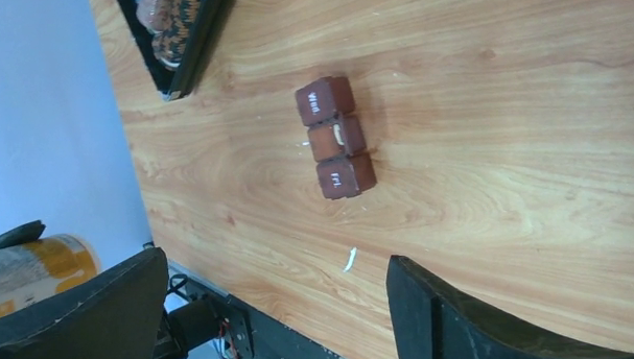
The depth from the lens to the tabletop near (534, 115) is 9.2 inches.
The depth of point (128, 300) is 4.4 inches.
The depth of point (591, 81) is 8.3 inches.
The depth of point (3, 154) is 28.2 inches.
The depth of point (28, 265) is 8.8 inches.
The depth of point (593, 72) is 8.3 inches.
